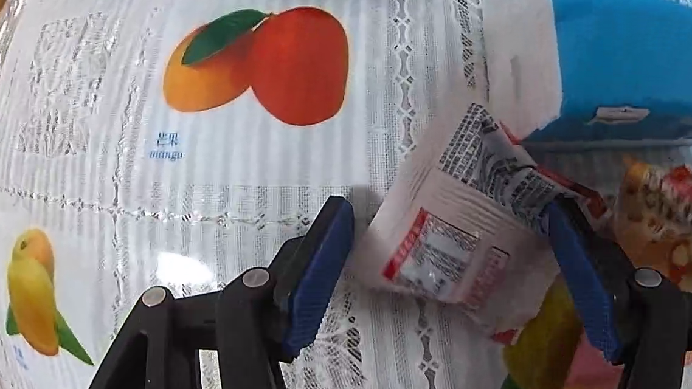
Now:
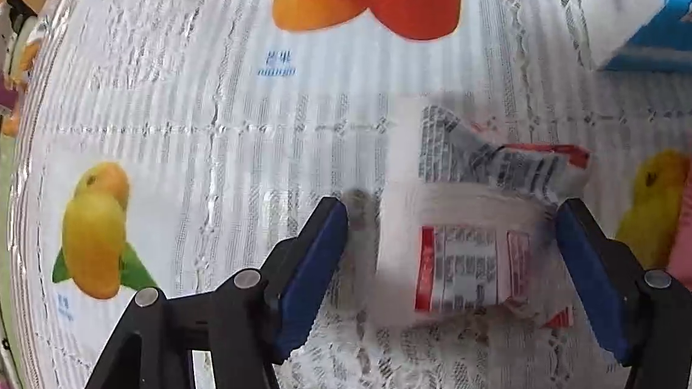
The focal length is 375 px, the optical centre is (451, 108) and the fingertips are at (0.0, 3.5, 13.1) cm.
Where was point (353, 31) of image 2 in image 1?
[235, 113]
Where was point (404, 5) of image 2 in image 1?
[286, 82]
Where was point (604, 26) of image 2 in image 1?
[506, 109]
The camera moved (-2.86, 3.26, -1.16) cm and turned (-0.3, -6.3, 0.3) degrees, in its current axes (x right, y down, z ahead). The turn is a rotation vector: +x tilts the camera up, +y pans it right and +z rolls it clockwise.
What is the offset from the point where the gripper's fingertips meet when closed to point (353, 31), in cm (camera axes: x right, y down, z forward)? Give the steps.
In image 1: (235, 113)
Lens distortion: significant, but it mostly cancels in the depth
Without the rotation = (235, 113) rotated by (0.3, 6.3, -0.3) degrees = (287, 112)
Parallax in y = 112 − 31 = 81 px
Pixels from centre = 112 − 108 = 4 px
Depth = (focal length × move down − pixels from centre × move ahead) / parallax = (375 × 3.26 − 4 × (-1.16)) / 81 = (1222.5 − (-4.64)) / 81 = 1227.14 / 81 = 15.1 cm
Right of the camera ≈ -4.1 cm
Down from the camera ≈ -3.3 cm
From the fingertips = (right, down, depth) − fingertips = (-4.1, -3.3, 15.1) − (0.0, 3.5, 13.1) = (-4.1, -6.8, 2.0) cm
Between the fingers? no
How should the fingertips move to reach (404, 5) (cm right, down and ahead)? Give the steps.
In image 1: (286, 82)
Lens distortion: small
Without the rotation = (286, 82) rotated by (0.3, 6.3, -0.3) degrees = (333, 82)
Parallax in y = 82 − 5 = 77 px
Pixels from centre = 82 − 108 = -26 px
Depth = (focal length × move down − pixels from centre × move ahead) / parallax = (375 × 3.26 − (-26) × (-1.16)) / 77 = (1222.5 − 30.16) / 77 = 1192.34 / 77 = 15.5 cm
Right of the camera ≈ -2.0 cm
Down from the camera ≈ -4.4 cm
From the fingertips = (right, down, depth) − fingertips = (-2.0, -4.4, 15.5) − (0.0, 3.5, 13.1) = (-2.0, -7.9, 2.4) cm
Between the fingers? no
